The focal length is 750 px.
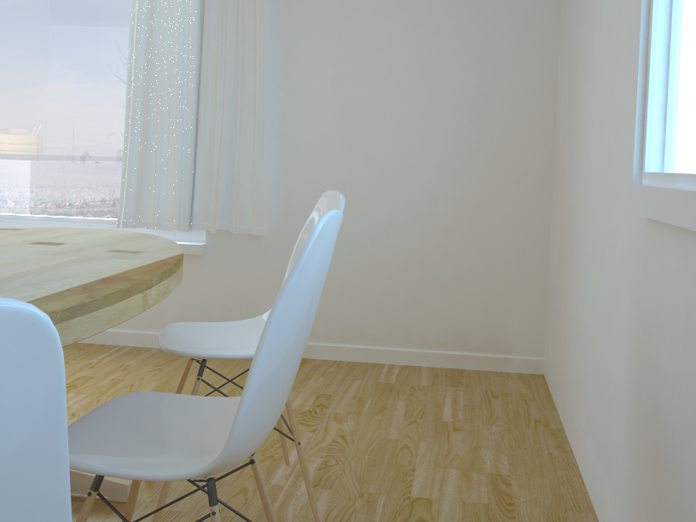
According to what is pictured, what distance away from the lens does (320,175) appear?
3717 millimetres

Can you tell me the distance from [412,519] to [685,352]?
1048 millimetres

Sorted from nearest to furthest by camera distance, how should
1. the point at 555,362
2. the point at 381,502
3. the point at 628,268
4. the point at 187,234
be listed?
the point at 628,268
the point at 381,502
the point at 555,362
the point at 187,234

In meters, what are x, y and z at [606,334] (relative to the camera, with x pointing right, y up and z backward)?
(0.74, -0.21, -2.15)

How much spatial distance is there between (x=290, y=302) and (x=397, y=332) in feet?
8.30

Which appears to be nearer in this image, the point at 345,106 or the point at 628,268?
the point at 628,268

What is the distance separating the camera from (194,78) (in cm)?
365

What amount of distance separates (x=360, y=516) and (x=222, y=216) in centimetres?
188

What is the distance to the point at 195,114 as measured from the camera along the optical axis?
368 cm

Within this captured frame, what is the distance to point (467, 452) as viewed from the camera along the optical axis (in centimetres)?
267

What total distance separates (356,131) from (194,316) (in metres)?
1.25

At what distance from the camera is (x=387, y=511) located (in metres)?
2.22

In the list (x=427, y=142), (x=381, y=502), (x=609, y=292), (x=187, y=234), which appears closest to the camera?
(x=609, y=292)

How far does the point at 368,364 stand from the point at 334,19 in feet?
5.57

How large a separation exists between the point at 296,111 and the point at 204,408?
2.31 metres

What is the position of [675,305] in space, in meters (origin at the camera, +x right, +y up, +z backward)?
(0.64, -0.09, -1.47)

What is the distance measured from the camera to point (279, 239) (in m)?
3.79

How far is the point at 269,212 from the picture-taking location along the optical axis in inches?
149

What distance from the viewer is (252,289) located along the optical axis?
12.6 feet

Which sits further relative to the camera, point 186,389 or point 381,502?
point 186,389

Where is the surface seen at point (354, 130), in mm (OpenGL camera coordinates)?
(31, 637, -3664)

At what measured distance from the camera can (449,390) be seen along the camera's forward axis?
3.38 m
